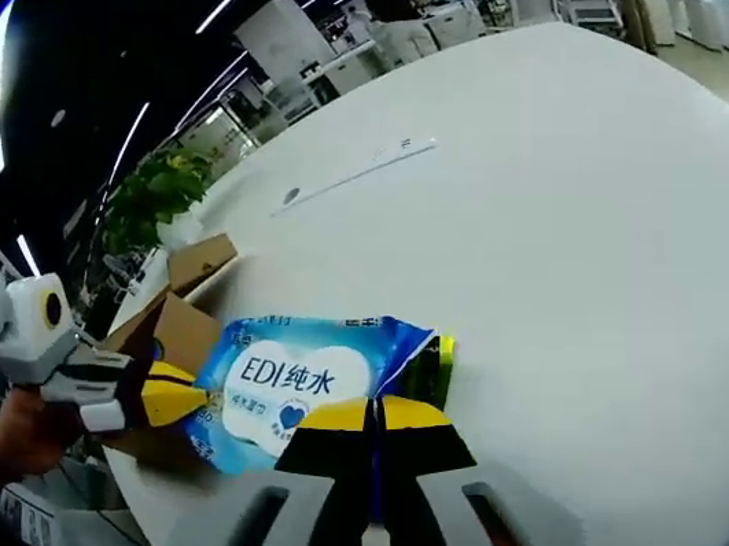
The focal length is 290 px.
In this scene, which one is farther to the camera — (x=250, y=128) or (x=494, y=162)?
(x=250, y=128)

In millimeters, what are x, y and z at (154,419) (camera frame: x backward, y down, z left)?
(-133, 95, 137)

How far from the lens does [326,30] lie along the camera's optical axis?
12.797ft

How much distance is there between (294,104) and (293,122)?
217 mm

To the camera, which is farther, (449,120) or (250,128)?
(250,128)

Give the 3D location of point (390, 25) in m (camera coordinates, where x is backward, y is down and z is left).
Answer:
(-1.715, -2.025, -0.190)

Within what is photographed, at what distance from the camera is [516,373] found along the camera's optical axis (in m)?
0.137

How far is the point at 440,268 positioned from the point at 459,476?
0.546 feet

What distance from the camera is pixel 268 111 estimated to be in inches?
188.01

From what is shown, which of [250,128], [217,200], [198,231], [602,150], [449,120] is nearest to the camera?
[602,150]

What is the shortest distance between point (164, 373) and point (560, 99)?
0.485 meters

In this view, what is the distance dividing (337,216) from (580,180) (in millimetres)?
263

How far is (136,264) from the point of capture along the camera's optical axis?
4.636 metres

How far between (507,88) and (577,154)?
0.207 meters

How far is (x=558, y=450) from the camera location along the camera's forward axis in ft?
0.324

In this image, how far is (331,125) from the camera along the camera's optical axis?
2.044 feet

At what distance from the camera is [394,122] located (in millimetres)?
430

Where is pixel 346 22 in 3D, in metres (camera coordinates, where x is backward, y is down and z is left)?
(-3.619, -4.344, 0.360)

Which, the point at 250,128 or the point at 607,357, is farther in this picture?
the point at 250,128

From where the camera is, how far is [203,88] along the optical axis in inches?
171.50

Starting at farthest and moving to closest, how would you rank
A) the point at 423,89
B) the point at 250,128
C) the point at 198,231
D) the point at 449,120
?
the point at 250,128, the point at 198,231, the point at 423,89, the point at 449,120

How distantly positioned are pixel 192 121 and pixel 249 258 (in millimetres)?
6414

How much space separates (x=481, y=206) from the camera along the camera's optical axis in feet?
0.732
